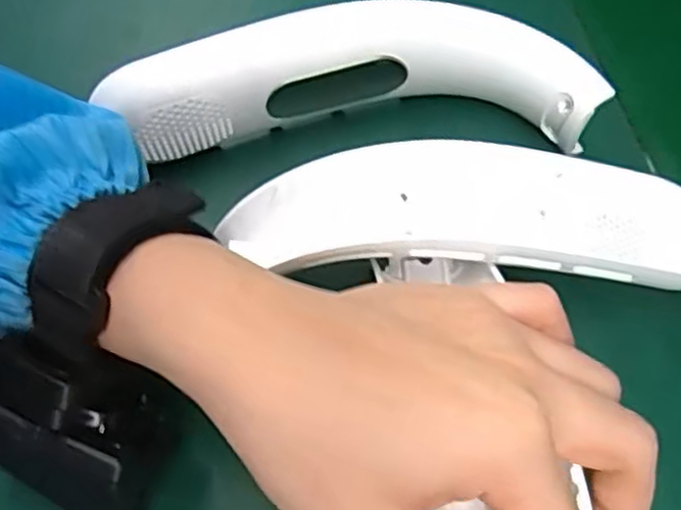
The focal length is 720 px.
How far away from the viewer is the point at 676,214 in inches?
11.08

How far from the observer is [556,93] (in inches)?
11.23

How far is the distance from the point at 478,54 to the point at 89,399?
192 millimetres

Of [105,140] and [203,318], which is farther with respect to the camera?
[105,140]

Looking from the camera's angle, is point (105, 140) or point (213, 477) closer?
point (105, 140)

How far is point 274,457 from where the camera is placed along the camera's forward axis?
7.24 inches

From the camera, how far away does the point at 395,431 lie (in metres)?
0.17

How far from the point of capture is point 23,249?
0.20 metres

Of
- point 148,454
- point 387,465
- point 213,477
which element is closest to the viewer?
point 387,465

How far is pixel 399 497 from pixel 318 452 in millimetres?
23

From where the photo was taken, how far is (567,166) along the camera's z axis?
0.28 m

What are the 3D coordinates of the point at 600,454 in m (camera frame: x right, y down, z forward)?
(0.071, 0.055, 0.197)

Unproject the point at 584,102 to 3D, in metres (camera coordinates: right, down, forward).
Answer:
(0.094, -0.059, 0.280)

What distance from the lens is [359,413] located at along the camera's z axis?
0.582ft

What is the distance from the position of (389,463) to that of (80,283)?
0.09m

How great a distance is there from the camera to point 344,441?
17.5 cm

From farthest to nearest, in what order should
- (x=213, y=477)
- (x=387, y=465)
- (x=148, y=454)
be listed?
1. (x=213, y=477)
2. (x=148, y=454)
3. (x=387, y=465)

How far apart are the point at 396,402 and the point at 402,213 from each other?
0.11 meters

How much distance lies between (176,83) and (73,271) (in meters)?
0.11

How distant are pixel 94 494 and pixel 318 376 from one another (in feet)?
0.26

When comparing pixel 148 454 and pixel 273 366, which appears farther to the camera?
pixel 148 454

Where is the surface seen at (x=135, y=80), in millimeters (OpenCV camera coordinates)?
(-77, -66, 271)

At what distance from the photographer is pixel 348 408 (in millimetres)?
178
